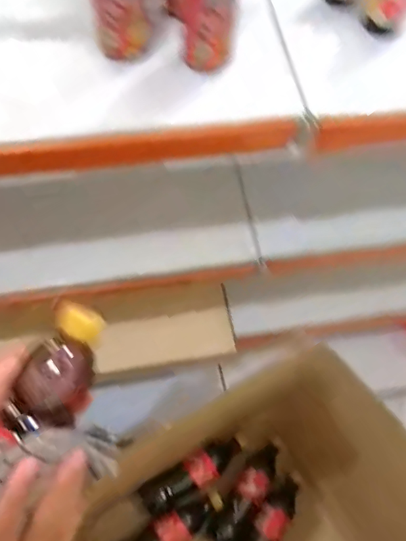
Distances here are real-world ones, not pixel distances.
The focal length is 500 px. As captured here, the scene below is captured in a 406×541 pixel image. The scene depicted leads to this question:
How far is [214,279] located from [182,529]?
0.435 m

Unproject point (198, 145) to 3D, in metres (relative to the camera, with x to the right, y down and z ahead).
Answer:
(-0.005, -0.124, 0.507)

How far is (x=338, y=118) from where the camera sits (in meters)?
0.510

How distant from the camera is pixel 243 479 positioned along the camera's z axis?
0.860 m

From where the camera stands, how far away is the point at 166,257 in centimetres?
81.0

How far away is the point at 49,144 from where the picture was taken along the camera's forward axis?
0.468 metres

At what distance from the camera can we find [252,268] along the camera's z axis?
2.601 ft

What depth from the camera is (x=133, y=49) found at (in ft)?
1.724

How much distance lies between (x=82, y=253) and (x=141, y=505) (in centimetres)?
44.8

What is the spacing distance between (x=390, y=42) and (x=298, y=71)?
126 mm

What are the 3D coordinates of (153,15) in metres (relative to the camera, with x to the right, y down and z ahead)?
(-0.055, -0.281, 0.567)

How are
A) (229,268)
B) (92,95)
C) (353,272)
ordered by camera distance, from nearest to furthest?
1. (92,95)
2. (229,268)
3. (353,272)

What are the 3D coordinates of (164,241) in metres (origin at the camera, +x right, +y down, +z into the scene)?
(-0.063, -0.046, 0.807)

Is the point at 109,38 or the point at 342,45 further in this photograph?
the point at 342,45

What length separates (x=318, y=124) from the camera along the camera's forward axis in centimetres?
50.6

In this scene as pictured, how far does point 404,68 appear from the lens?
22.11 inches

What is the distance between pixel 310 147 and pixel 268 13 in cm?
16.2

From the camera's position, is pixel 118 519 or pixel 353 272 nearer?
pixel 118 519

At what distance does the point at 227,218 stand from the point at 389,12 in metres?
0.398

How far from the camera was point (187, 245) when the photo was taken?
0.809 metres

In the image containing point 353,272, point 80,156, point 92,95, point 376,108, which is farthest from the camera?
point 353,272

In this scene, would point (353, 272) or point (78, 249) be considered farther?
point (353, 272)

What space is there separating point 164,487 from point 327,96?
0.682m
